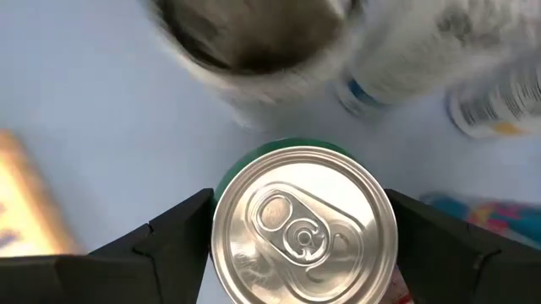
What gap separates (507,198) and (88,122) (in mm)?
354

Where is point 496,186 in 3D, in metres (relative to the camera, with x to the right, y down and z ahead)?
(0.184, 0.026, 0.223)

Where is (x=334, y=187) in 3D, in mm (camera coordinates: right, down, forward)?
(21, 11, 96)

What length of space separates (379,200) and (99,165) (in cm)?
22.4

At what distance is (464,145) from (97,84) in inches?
12.34

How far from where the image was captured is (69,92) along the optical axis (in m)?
0.231

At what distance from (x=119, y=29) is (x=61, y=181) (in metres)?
0.138

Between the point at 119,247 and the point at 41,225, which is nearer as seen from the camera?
the point at 119,247

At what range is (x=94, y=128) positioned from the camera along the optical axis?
8.97 inches

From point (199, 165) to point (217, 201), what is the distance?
134 millimetres

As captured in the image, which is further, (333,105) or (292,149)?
(333,105)

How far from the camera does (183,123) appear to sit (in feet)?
0.748

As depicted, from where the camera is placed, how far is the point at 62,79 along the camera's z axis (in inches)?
9.13

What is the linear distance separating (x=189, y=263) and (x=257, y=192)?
31mm

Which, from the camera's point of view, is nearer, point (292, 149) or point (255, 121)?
point (292, 149)

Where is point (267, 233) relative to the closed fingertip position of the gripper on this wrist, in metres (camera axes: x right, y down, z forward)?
(-0.012, 0.008, -0.016)

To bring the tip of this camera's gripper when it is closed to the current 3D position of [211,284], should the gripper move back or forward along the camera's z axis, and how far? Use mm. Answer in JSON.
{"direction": "forward", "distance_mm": 106}

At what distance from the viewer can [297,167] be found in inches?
3.85

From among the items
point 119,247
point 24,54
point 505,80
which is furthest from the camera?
point 24,54

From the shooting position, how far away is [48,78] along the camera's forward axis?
232 millimetres

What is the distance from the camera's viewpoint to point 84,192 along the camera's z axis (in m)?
0.223

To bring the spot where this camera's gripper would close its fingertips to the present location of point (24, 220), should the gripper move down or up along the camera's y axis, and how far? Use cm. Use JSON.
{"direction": "down", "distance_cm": 3.1}

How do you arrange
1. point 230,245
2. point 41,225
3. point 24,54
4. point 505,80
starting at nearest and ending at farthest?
point 230,245 < point 505,80 < point 41,225 < point 24,54

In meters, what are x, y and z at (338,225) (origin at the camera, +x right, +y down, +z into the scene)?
(0.022, 0.024, 0.094)

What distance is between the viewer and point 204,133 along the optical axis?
8.94 inches

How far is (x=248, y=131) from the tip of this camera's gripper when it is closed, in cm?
12.7

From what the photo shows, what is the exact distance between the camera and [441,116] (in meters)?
0.228
